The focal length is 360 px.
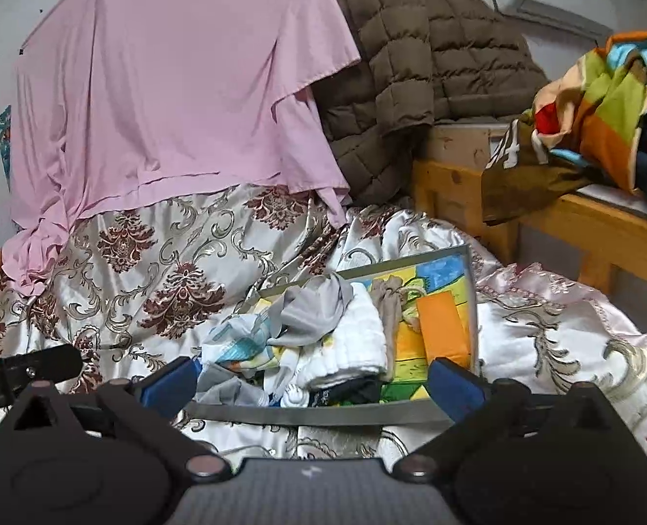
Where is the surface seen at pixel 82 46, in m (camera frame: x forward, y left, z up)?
(0.853, 0.797, 0.737)

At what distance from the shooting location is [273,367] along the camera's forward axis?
376 millimetres

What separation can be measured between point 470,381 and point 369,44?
0.758 metres

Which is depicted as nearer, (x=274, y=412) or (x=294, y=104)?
(x=274, y=412)

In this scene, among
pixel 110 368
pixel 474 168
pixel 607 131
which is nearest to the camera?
pixel 607 131

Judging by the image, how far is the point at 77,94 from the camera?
0.891 metres

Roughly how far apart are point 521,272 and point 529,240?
0.072 meters

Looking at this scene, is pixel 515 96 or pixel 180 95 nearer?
pixel 515 96

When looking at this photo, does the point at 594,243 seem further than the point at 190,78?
No

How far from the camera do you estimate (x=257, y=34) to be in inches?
37.72

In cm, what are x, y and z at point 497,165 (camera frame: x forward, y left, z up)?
(45.3, -24.3, 13.7)

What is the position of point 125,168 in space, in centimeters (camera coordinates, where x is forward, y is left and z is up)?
(97.6, 60.9, 29.8)

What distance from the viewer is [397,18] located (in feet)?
1.963

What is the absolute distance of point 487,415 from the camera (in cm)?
7.1

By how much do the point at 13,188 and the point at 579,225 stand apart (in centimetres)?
149.9

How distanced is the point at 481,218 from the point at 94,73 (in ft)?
3.898

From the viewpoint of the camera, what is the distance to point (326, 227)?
0.769 meters

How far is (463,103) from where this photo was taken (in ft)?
2.131

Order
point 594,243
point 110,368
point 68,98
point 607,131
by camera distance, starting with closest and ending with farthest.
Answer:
point 607,131
point 594,243
point 110,368
point 68,98

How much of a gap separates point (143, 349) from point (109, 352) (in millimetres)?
63

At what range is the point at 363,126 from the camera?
79.8 cm

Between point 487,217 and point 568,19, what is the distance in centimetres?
150.3

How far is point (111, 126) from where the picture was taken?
95.3 centimetres
